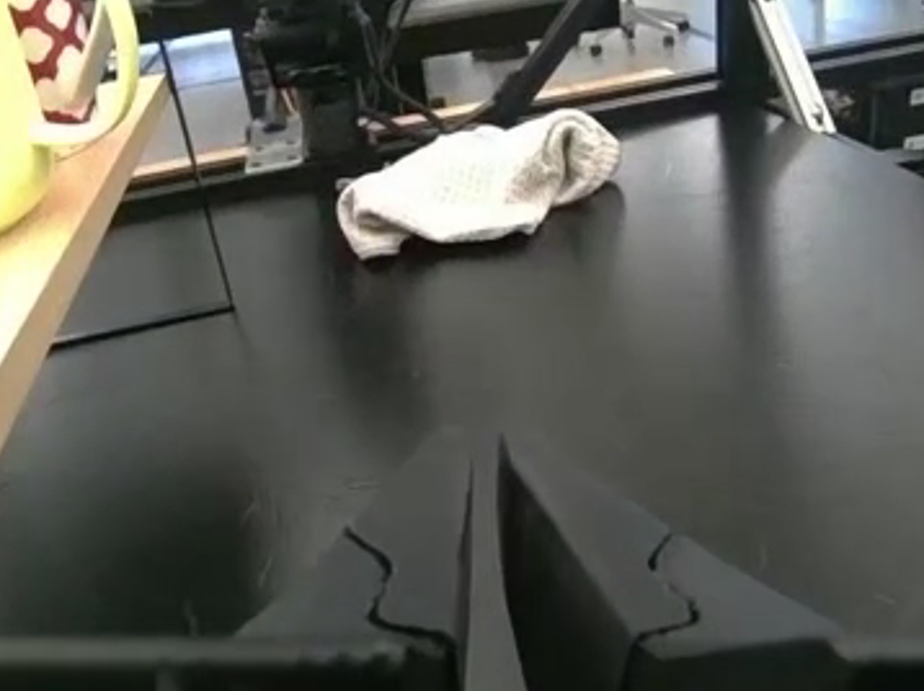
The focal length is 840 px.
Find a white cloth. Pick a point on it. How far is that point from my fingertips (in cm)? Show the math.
Where the fingertips would meet: at (484, 470), depth ≈ 11.0 cm
White cloth: at (478, 186), depth ≈ 55.5 cm
Ahead = object depth − fingertip depth = 55.5 − 11.0 = 44.5 cm
Right of the fingertips ≈ 3.8 cm
Down from the fingertips ≈ -11.1 cm
Total distance = √(ahead² + right² + down²) = √(44.5² + 3.8² + (-11.1)²) = 46.0 cm
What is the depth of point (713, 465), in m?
0.326
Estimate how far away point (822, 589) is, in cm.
26.8
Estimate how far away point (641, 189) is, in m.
0.586
